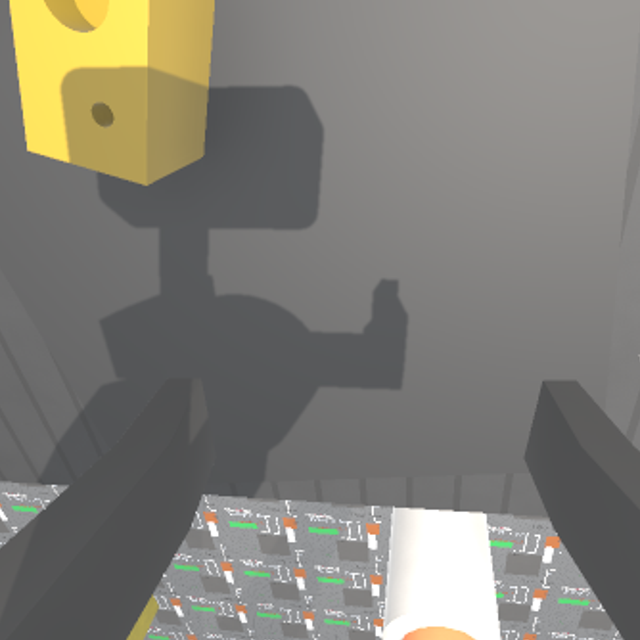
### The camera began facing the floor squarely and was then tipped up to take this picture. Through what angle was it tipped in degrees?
~32 deg.

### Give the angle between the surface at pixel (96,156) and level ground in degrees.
~0 deg.

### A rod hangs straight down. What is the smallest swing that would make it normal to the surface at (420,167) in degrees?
~0 deg.

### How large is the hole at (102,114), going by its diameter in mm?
~8 mm.

